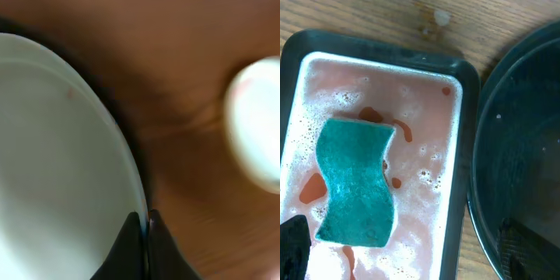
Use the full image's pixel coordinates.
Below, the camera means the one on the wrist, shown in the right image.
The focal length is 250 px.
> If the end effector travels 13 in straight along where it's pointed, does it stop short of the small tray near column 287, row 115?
nope
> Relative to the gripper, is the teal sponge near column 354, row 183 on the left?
yep
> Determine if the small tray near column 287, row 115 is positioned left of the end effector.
yep
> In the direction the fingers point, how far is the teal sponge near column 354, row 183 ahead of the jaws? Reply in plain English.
4.8 in ahead.
